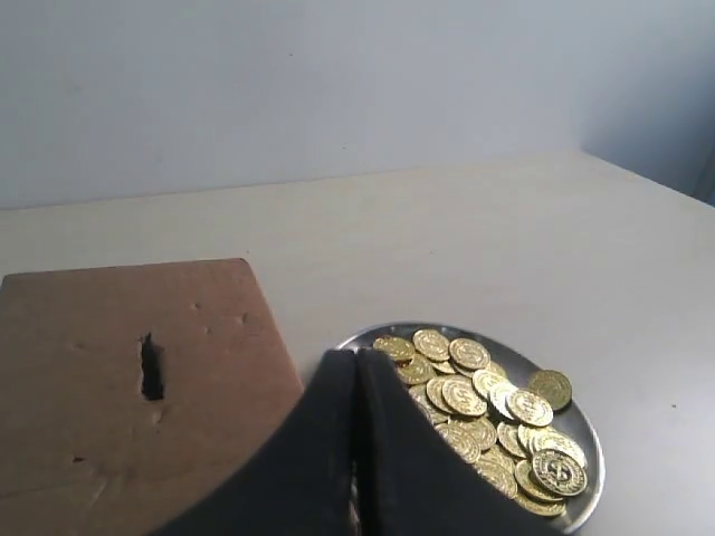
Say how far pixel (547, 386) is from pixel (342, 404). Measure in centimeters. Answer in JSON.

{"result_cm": 38.4}

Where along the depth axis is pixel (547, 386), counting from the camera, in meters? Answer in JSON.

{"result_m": 0.432}

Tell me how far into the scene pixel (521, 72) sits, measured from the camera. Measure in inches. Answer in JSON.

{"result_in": 34.7}

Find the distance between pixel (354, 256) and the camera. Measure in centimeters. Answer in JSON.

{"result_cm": 59.5}

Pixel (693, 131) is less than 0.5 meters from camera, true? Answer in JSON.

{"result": false}

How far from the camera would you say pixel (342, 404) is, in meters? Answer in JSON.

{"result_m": 0.091}

